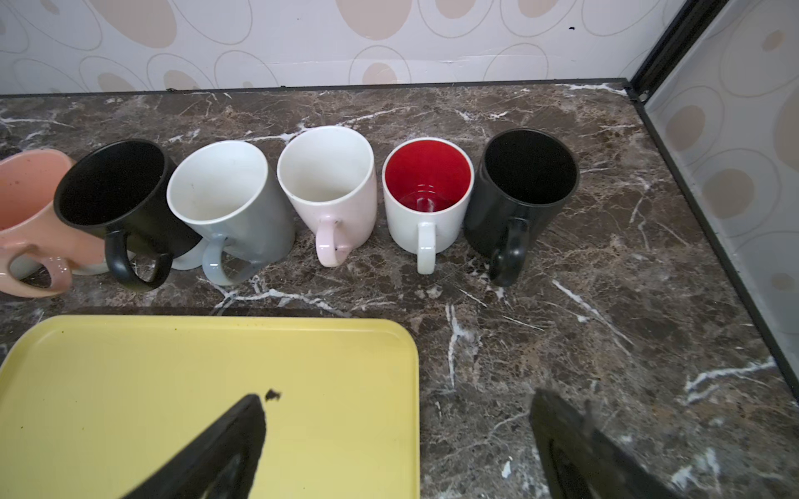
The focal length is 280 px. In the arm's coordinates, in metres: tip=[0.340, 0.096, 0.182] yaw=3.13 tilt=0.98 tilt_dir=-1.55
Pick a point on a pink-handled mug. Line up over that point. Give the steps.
Pink-handled mug: at (326, 163)
Spot straight below the gripper: (404, 410)
Gap right in the picture ≈ -0.071 m
Gap up in the picture ≈ 0.197 m
Picture right, in the arm's axes = (cos(yaw), sin(yaw)) = (cos(3.13), sin(3.13)) = (-1.000, 0.012)
Picture up, in the arm's axes = (-sin(yaw), cos(yaw)) = (-0.012, -1.000)
Move = gap right × picture right + gap up × picture up = -0.071 × (-1.000, 0.012) + 0.197 × (-0.012, -1.000) = (0.069, -0.198) m
New position = tip + move = (0.340, 0.096) + (0.069, -0.198) = (0.409, -0.102) m
Distance to move = √(0.069² + (-0.198)²) = 0.210 m
Lined up to begin with (within 0.02 m)? 0.210 ≥ 0.02, so no
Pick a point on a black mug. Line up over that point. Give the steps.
Black mug: at (528, 172)
Spot straight below the gripper: (404, 410)
Gap right in the picture ≈ 0.130 m
Gap up in the picture ≈ 0.197 m
Picture right, in the arm's axes = (cos(yaw), sin(yaw)) = (cos(3.13), sin(3.13)) = (-1.000, 0.012)
Picture up, in the arm's axes = (-sin(yaw), cos(yaw)) = (-0.012, -1.000)
Move = gap right × picture right + gap up × picture up = 0.130 × (-1.000, 0.012) + 0.197 × (-0.012, -1.000) = (-0.132, -0.195) m
New position = tip + move = (0.340, 0.096) + (-0.132, -0.195) = (0.208, -0.099) m
Distance to move = √((-0.132)² + (-0.195)²) = 0.235 m
Lined up to begin with (within 0.02 m)? 0.235 ≥ 0.02, so no
